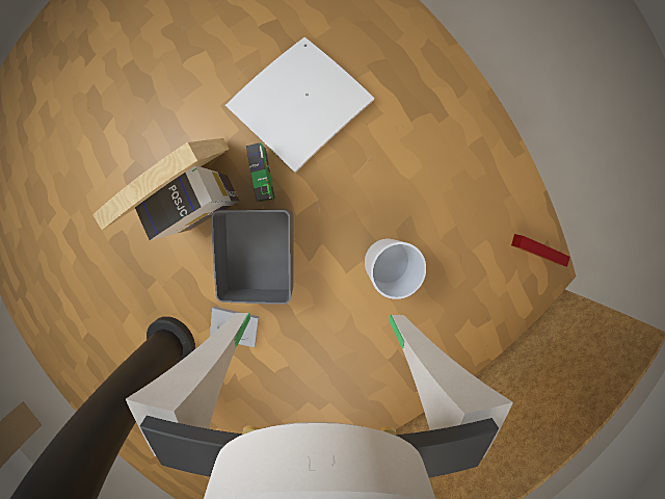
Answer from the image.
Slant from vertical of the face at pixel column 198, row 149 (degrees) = 0°
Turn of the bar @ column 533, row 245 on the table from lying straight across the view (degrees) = 15°
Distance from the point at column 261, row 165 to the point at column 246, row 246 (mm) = 122 mm
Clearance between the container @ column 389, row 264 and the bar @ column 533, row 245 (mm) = 199 mm
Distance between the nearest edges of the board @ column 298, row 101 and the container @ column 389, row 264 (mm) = 152 mm
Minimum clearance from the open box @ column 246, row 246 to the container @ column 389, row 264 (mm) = 101 mm
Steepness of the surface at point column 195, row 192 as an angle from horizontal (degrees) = 0°
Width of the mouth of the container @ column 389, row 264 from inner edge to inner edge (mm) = 70 mm
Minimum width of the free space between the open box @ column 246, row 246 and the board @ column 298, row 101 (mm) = 53 mm
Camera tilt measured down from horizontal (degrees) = 80°
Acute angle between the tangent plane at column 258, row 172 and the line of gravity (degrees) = 90°
